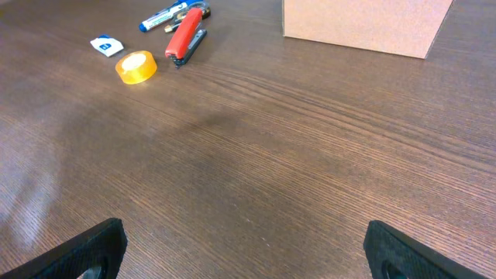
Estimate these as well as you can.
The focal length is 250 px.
the 3d offset from hand to the yellow tape roll seen at (136,65) in hand frame Left 6.2 inches; up 0.7 inches; forward 11.7 inches
By how much should the gripper move forward to bring its tips level with the red stapler seen at (188,37)? 13.0 inches
Is the red stapler seen at (188,37) sitting left or right of the fingertips? Left
Vertically, in the gripper's view, how far is the red stapler seen at (188,37) from the jaws' center line? Up 2.1 inches
